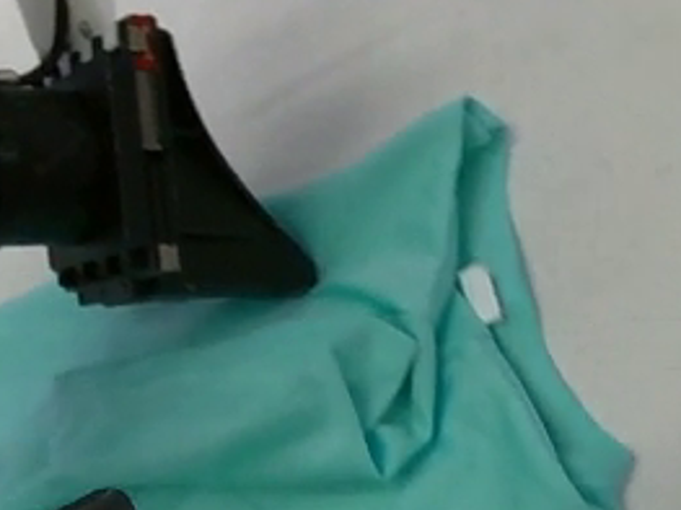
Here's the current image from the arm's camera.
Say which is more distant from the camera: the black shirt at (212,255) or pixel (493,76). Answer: not found
Where in the image do you see the sea-green shirt, and how far from the camera (in centimeters)? Answer: (267,472), 40 centimetres
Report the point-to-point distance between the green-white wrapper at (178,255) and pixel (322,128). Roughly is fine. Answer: green-white wrapper not found
